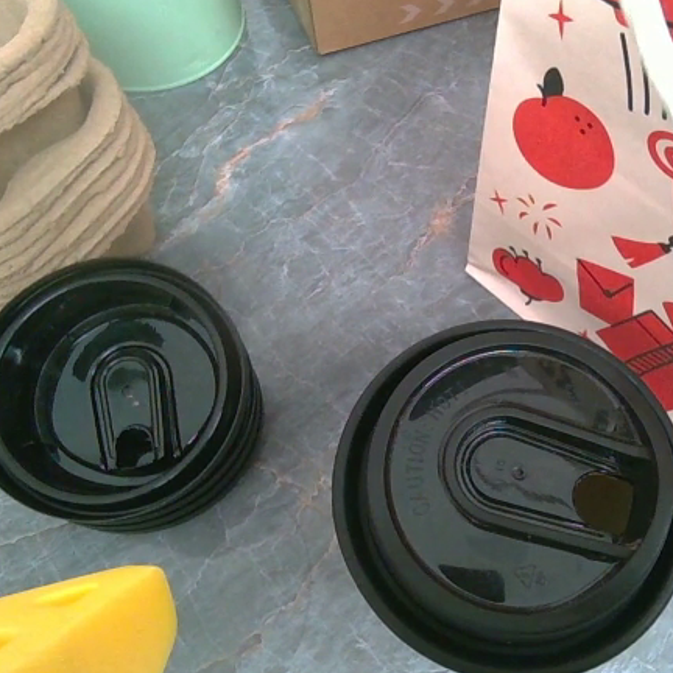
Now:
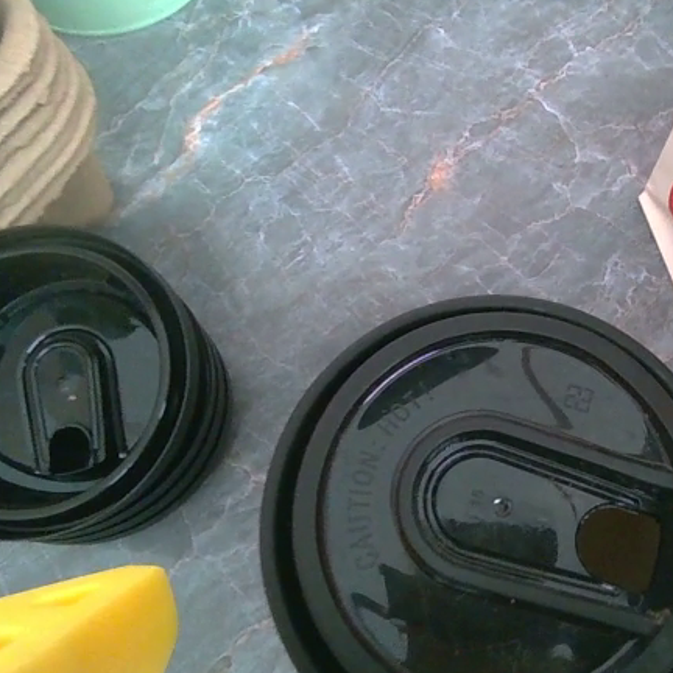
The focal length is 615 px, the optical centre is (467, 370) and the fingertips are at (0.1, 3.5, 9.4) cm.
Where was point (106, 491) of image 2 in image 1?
[165, 484]
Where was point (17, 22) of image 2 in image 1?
[104, 92]
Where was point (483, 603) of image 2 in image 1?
[509, 539]
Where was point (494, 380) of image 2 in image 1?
[509, 383]
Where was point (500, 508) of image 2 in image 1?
[517, 473]
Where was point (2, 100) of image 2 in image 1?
[91, 155]
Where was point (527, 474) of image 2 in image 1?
[536, 449]
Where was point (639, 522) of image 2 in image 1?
[617, 485]
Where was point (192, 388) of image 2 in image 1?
[244, 396]
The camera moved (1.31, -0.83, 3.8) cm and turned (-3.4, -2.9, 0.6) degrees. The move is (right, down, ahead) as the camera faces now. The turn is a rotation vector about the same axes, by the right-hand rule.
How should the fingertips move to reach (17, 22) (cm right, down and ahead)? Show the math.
In image 1: (104, 92)
Lens distortion: small
Corrected for the turn = (104, 92) rotated by (3.4, 2.9, -0.6) degrees = (132, 59)
Parallax in x = 132 - 17 = 115 px
Pixels from centre = 132 - 467 = -335 px
Depth = (focal length × move right - pixels from centre × move ahead) / parallax = (615 × 1.31 - (-335) × 3.8) / 115 = (805.65 - (-1273)) / 115 = 2078.65 / 115 = 18.1 cm
Right of the camera ≈ -13.4 cm
Down from the camera ≈ -10.4 cm
From the fingertips = (right, down, depth) - fingertips = (-13.4, -10.4, 18.1) - (0.1, 3.5, 9.4) = (-13.5, -13.9, 8.7) cm
Would closing now pinch that exact spot? no
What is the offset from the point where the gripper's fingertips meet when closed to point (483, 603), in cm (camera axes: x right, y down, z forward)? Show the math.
In image 1: (509, 539)
Lens distortion: small
Corrected for the turn = (509, 539) rotated by (3.4, 2.9, -0.6) degrees = (541, 500)
Parallax in y = 500 - 603 = -103 px
Pixels from centre = 500 - 370 = 130 px
Depth = (focal length × move down - pixels from centre × move ahead) / parallax = (615 × (-0.83) - 130 × 3.8) / (-103) = (-510.45 - 494) / (-103) = -1004.45 / (-103) = 9.8 cm
Right of the camera = (x - centre x) × depth / focal length = (483 - 467) × 9.8 / 615 = 0.3 cm
Down from the camera = (y - centre y) × depth / focal length = (603 - 370) × 9.8 / 615 = 3.7 cm
From the fingertips = (right, down, depth) - fingertips = (0.3, 3.7, 9.8) - (0.1, 3.5, 9.4) = (0.2, 0.2, 0.4) cm
Would closing now pinch that exact spot? yes
